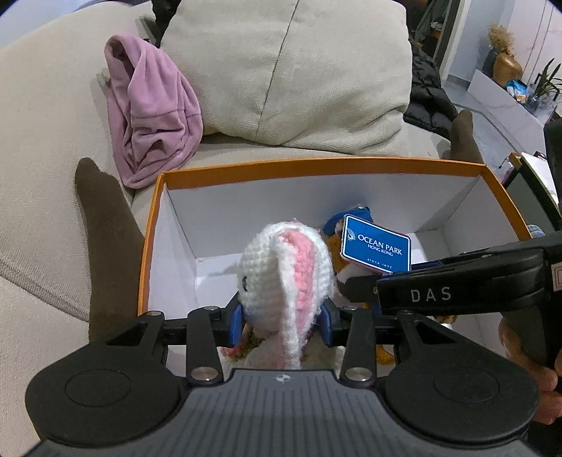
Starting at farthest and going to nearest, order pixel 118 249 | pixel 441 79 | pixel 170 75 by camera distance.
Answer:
pixel 441 79, pixel 170 75, pixel 118 249

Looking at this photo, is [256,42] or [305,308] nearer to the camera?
[305,308]

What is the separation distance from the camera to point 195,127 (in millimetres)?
303

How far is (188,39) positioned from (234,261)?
318mm

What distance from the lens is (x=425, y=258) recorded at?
0.263 m

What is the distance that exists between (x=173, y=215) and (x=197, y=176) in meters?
0.037

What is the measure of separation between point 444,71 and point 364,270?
2.857 m

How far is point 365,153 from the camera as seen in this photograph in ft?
1.117

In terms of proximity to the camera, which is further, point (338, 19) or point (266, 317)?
point (338, 19)

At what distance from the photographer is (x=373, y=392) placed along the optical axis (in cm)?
5.4

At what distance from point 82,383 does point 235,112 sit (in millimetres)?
329

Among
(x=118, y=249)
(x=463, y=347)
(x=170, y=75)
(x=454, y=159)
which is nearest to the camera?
(x=463, y=347)

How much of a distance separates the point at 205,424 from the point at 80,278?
0.255m

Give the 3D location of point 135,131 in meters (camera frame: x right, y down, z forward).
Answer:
(-0.180, -0.130, 0.267)

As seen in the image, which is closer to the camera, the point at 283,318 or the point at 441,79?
the point at 283,318

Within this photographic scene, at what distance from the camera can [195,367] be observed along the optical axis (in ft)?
0.208

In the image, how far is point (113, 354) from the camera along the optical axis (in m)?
0.060

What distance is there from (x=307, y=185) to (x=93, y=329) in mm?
214

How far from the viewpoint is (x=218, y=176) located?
167 millimetres

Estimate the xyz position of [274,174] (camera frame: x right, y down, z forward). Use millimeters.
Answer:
(-6, -43, 174)

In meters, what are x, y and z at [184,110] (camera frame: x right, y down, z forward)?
(-0.123, -0.158, 0.285)

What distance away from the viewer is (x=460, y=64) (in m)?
1.744

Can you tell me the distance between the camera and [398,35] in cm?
33.3
